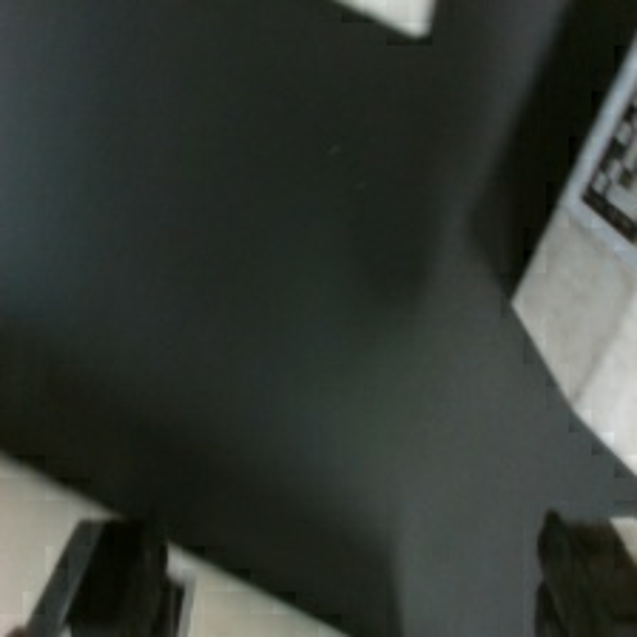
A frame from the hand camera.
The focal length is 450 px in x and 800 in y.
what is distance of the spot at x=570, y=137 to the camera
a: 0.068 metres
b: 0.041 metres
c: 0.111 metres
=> c: 0.111 metres
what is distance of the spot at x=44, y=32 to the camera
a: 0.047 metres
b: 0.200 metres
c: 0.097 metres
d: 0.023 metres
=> c: 0.097 metres
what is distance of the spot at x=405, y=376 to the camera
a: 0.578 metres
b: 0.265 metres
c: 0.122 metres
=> c: 0.122 metres
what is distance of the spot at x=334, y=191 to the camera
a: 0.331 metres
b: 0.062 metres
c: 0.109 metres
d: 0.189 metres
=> c: 0.109 metres
